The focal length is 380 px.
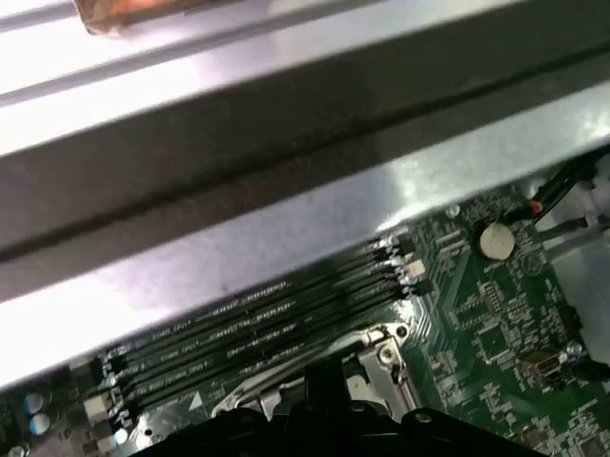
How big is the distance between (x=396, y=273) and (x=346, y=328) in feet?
0.12

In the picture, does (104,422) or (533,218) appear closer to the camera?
(104,422)

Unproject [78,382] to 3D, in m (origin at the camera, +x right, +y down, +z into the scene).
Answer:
(-0.090, 0.060, 0.151)

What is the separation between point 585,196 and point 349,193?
0.865 feet

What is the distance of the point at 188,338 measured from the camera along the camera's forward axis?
173 millimetres

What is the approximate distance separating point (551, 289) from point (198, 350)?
0.19 m

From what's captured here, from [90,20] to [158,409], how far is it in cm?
19.8

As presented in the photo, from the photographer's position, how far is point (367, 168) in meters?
0.04

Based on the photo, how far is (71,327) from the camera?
0.03 m

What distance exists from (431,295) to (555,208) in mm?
108

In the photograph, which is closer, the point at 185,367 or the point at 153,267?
the point at 153,267

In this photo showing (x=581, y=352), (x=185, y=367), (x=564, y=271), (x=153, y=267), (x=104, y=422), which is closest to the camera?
(x=153, y=267)

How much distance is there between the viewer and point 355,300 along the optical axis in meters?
0.19

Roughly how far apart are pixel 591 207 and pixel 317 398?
8.72 inches

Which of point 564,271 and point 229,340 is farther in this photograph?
point 564,271

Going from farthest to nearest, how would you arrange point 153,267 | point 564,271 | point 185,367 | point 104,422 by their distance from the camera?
1. point 564,271
2. point 185,367
3. point 104,422
4. point 153,267

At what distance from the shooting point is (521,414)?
195mm

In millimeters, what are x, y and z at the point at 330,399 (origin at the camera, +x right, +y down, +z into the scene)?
(9, 52, 118)

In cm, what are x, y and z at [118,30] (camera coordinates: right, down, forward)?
(-10.0, -11.0, 20.3)

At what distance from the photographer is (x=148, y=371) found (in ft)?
0.55

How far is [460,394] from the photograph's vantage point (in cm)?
19.1

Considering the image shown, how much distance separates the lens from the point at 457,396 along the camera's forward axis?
0.626 feet

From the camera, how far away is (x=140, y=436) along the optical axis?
166 millimetres
